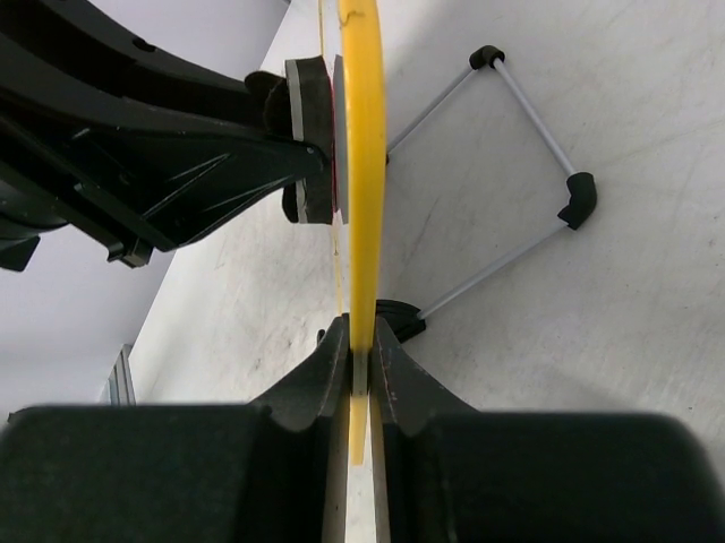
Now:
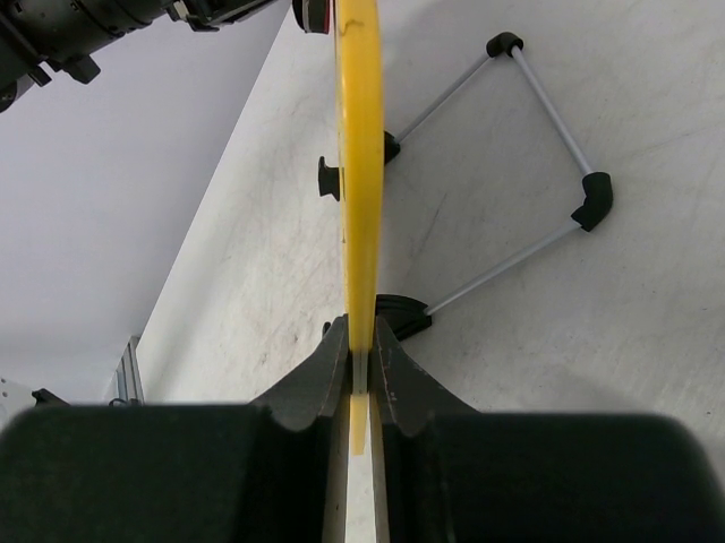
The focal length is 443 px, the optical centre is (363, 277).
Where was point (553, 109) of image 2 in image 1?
[540, 116]
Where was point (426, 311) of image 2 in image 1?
[419, 315]
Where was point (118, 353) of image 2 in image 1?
[110, 362]
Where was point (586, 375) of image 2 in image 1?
[573, 373]
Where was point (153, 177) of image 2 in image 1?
hidden
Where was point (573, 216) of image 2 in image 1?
[559, 215]
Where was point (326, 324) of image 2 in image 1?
[320, 329]
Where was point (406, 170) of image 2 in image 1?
[398, 176]
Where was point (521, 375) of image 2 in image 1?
[511, 374]
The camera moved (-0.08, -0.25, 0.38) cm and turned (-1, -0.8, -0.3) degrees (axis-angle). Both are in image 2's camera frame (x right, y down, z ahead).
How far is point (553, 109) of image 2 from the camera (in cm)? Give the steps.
Match in image 1: (540, 116)
Lens distortion: small
Corrected for the turn = (540, 116) rotated by (1, 0.8, 0.3) degrees = (549, 107)
Disparity in x = 549 - 553 = -4 px, too small to triangulate
Depth by eye ≈ 22.8 cm
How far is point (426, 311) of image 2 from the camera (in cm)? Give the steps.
Match in image 1: (419, 315)
Lens distortion: small
Corrected for the turn = (419, 315) rotated by (1, 0.8, 0.3) degrees = (425, 308)
Disparity in y = 308 - 311 = -3 px, too small to triangulate
Depth by eye ≈ 25.2 cm
